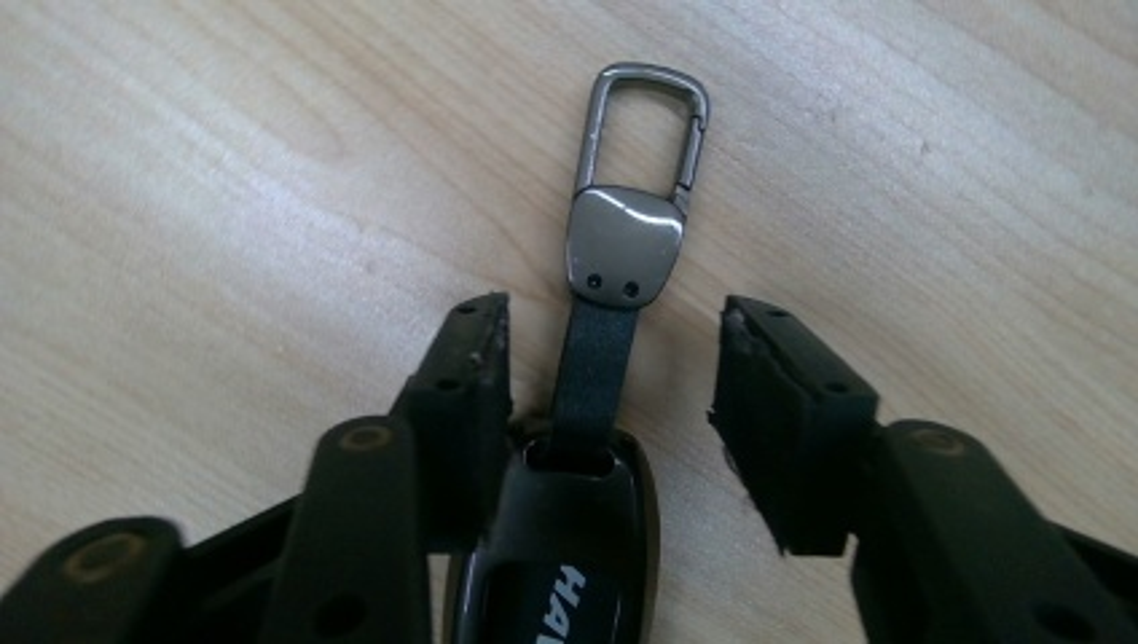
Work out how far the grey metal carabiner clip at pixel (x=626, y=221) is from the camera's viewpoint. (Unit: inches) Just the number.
4.1
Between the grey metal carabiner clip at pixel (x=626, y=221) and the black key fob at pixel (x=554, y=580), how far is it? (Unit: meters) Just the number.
0.060
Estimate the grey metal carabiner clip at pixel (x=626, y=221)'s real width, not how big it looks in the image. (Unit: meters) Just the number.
0.021
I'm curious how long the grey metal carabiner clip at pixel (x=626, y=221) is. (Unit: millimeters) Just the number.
43
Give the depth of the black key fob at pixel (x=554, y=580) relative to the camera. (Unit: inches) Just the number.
3.5
